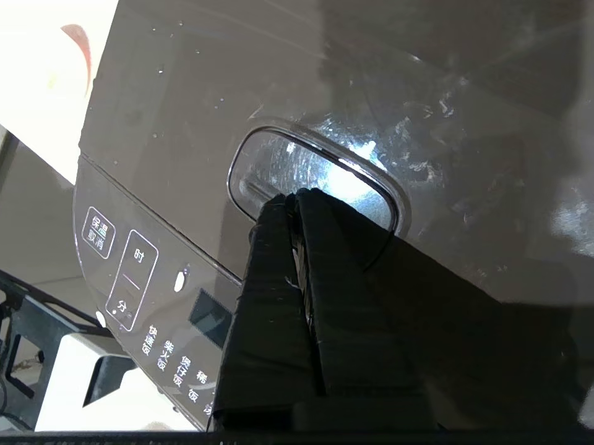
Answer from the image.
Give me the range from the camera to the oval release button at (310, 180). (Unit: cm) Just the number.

13.7

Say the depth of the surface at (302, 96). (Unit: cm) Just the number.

13.5

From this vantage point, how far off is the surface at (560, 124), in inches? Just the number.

4.2

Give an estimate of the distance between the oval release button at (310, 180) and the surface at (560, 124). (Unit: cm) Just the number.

7.1

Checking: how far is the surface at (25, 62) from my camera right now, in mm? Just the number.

458

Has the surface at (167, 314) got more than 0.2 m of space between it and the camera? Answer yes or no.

no

